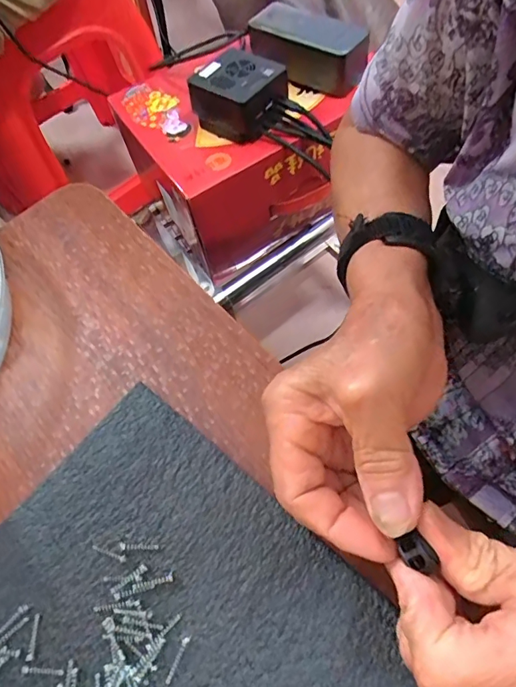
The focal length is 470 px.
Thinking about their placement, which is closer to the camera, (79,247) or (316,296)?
(79,247)

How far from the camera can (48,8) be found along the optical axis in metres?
0.617

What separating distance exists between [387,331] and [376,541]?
0.279ft

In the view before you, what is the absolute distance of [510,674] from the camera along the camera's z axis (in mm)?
147

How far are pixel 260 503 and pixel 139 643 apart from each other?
3.34 inches

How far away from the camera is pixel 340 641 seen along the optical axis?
21.8cm

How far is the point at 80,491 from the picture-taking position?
26.2 cm

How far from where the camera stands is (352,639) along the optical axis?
0.714 feet

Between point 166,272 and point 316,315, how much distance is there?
600 millimetres

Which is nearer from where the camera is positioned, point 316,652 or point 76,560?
point 316,652

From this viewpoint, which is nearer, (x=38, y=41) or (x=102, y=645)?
(x=102, y=645)

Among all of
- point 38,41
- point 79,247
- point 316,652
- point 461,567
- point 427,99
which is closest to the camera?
point 461,567

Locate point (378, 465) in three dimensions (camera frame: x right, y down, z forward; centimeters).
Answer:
(4.9, 4.9, 19.1)

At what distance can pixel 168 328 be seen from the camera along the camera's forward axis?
0.315 metres

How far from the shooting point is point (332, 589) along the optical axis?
22.7cm

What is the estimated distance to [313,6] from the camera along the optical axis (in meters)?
1.079

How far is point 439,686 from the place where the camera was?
152 mm

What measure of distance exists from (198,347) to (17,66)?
2.044 feet

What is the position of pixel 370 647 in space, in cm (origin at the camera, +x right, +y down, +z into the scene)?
(5.1, 13.8, 21.5)

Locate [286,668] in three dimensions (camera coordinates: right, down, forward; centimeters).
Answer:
(1.3, 14.8, 21.6)

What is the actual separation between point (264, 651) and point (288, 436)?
0.106 metres

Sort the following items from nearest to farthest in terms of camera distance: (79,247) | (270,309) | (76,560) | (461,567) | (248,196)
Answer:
(461,567) < (76,560) < (79,247) < (248,196) < (270,309)

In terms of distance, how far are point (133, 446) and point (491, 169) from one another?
0.822ft
